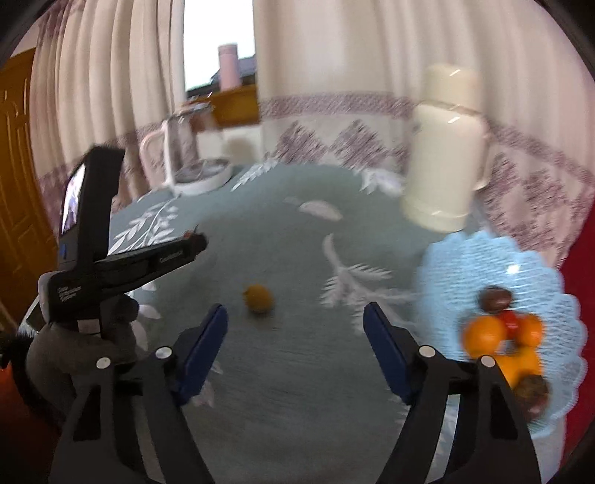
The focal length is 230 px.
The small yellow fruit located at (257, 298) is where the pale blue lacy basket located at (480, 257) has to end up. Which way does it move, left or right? Left
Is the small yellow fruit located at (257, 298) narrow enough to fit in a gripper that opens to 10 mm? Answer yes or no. No
